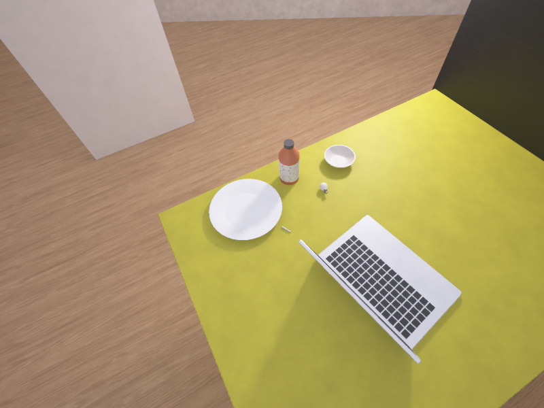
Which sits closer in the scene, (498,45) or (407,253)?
(407,253)

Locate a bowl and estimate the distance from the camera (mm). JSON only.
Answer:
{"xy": [339, 156], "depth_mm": 1031}

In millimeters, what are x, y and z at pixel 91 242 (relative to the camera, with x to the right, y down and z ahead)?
(-968, 206, 1603)

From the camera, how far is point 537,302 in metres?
0.731

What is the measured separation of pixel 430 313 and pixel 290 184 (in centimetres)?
52.7

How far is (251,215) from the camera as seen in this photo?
91.6 cm

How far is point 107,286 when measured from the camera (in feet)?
4.782

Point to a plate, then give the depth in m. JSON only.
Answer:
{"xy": [245, 209], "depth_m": 0.928}

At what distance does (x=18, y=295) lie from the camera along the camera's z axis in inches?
57.40

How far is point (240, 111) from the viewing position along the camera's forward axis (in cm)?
214.1

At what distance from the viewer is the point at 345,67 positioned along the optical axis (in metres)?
2.373

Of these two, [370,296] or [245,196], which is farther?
[245,196]

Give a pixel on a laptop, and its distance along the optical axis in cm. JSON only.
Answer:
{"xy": [388, 281], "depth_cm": 76.8}

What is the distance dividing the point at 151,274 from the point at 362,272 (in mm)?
1098

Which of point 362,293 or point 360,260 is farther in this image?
point 360,260

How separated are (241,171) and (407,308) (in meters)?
1.294

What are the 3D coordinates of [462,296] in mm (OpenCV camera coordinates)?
(477, 231, 750)

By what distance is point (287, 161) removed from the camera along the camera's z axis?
0.886 meters

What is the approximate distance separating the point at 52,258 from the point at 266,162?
127.8cm

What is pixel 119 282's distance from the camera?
1.466m

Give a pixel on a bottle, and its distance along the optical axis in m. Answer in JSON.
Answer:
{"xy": [289, 163], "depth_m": 0.891}
